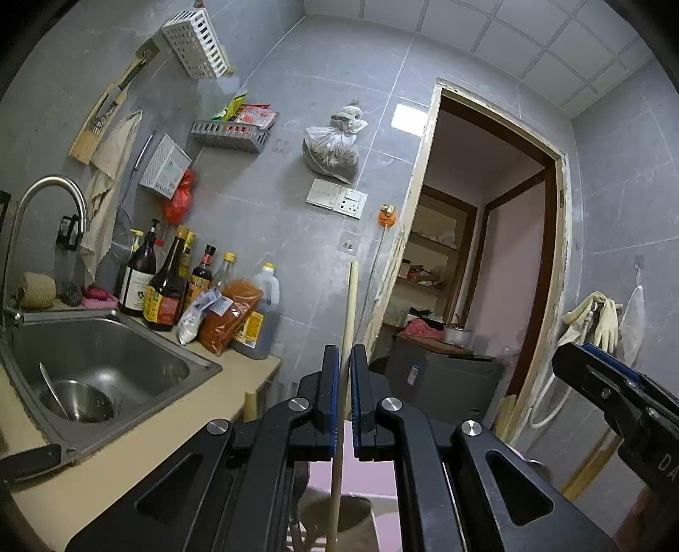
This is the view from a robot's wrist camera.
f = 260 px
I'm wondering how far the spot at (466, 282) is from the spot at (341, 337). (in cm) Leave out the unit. 158.6
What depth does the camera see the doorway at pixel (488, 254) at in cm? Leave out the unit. 175.7
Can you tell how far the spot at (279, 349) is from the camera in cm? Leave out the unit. 73.5
